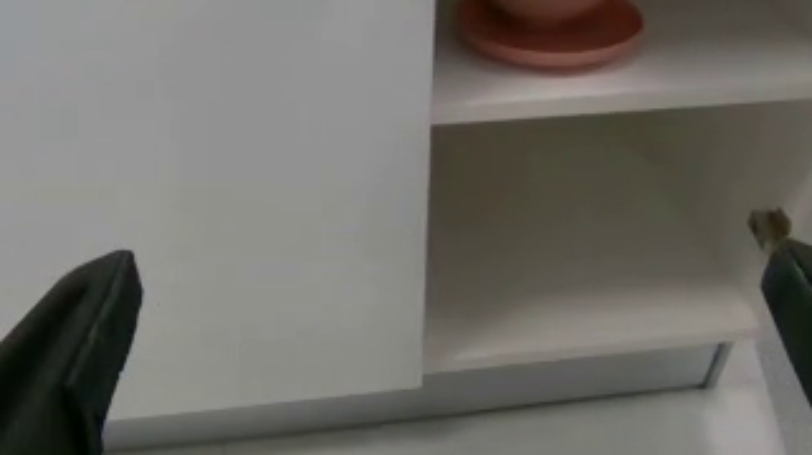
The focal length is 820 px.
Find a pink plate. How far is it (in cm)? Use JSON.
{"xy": [585, 44], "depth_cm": 70.6}
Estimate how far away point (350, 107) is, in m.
0.630
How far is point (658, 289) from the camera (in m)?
0.913
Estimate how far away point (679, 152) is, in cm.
98.2
